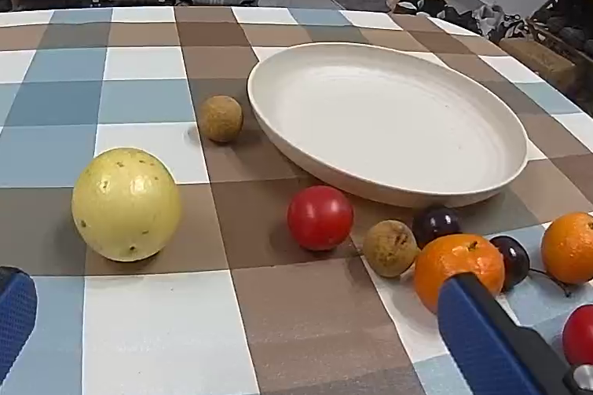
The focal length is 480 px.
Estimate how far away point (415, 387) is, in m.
0.167
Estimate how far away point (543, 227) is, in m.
0.255
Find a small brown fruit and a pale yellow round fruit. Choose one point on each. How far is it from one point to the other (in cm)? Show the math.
Small brown fruit: at (221, 118), depth ≈ 29.5 cm
Pale yellow round fruit: at (126, 202), depth ≈ 19.4 cm
Offset in the image plane ≈ 5.2 cm
Depth offset = 29.5 − 19.4 = 10.1 cm
Distance = √(offset in the image plane² + depth offset²) = √(5.2² + 10.1²) = 11.4 cm
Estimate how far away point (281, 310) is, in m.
0.200
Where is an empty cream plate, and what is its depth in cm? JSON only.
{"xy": [387, 122], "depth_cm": 34.1}
